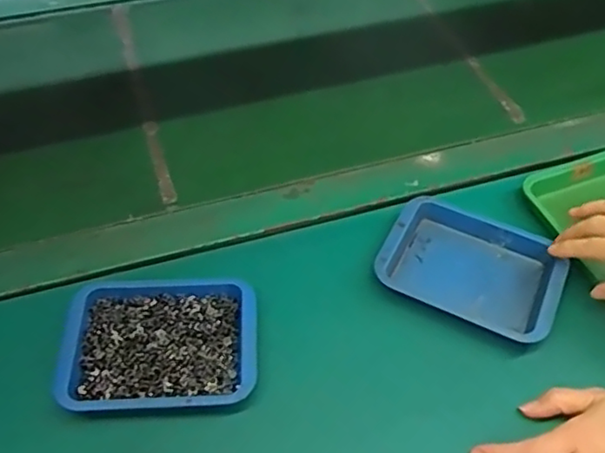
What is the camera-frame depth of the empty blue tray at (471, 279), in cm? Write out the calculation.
Edges: (388, 233), (558, 305)
Physical span across the line of sight: about 17.2 cm
Span in pixels = sqrt((558 - 388)^2 + (305 - 233)^2) = 185 px
Focal length: about 620 px
Depth = focal length * physical span / span in pixels = 620 * 17.2 / 185 = 57.6 cm
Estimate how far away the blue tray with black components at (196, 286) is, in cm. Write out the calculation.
Edges: (58, 350), (257, 344)
Physical span across the line of sight: about 16.8 cm
Span in pixels = sqrt((257 - 58)^2 + (350 - 344)^2) = 199 px
Depth = focal length * physical span / span in pixels = 620 * 16.8 / 199 = 52.3 cm
